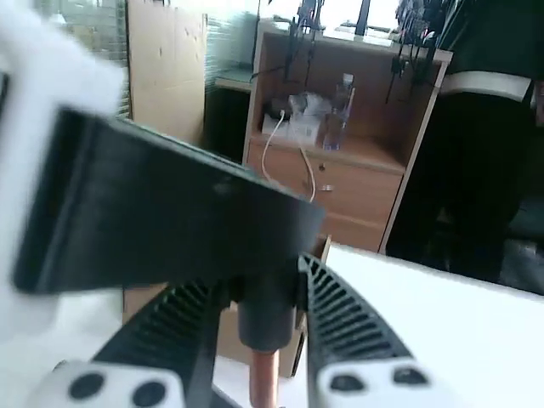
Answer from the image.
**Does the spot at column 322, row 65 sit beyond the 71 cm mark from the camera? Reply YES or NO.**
YES

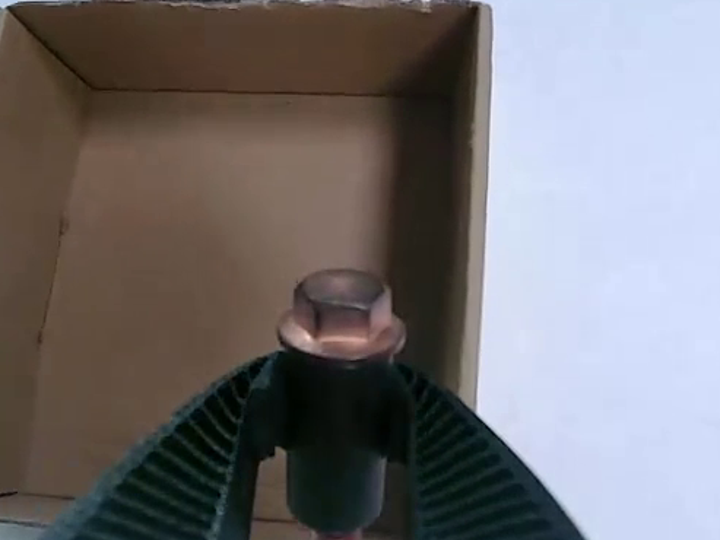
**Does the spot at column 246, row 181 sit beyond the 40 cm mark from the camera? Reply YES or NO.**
NO

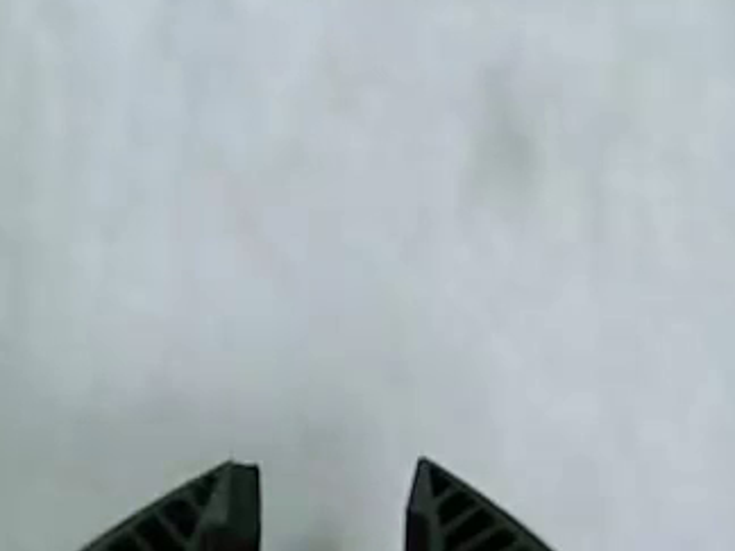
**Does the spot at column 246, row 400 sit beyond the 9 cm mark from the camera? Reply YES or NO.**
YES

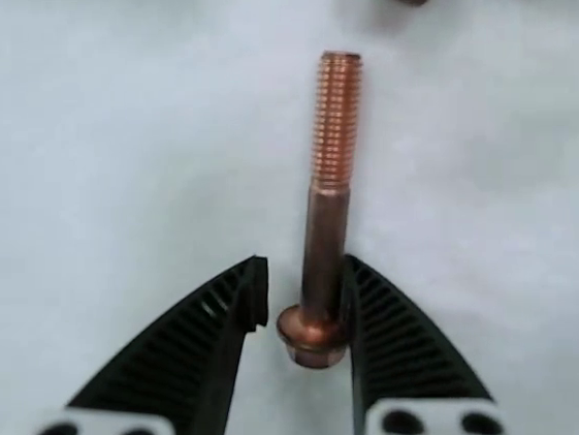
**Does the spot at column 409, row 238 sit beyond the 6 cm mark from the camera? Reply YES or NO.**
YES

